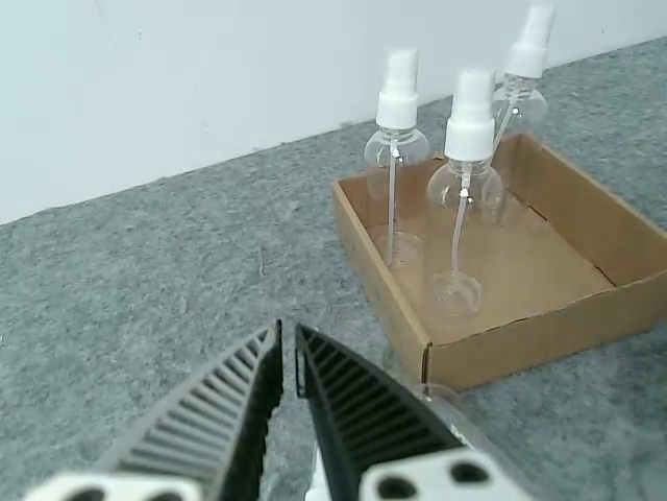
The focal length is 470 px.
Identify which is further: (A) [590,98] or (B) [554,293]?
(A) [590,98]

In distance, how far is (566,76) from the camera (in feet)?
1.824

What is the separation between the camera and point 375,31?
0.515m

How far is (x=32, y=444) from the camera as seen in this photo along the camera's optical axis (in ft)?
1.059

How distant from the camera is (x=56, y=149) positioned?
48.9cm

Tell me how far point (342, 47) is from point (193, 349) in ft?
1.165

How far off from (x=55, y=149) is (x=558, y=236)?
0.496 meters

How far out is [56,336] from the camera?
0.391 m

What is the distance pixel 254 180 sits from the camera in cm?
50.9

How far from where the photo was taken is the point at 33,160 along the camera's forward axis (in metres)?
0.488

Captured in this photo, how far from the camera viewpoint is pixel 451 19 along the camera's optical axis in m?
0.532

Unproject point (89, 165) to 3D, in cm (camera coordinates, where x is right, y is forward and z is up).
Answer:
(-26.3, 50.9, 9.8)

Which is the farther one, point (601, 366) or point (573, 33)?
point (573, 33)

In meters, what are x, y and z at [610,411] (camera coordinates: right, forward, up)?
(0.166, 0.282, -0.093)

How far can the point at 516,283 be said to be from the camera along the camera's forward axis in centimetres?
37.5

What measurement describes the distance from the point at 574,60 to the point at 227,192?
0.462m

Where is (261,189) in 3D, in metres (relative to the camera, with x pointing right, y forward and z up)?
(-0.076, 0.496, 0.070)

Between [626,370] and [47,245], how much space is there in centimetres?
51.2

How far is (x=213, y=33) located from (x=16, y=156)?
0.775ft

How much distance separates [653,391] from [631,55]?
0.462 metres
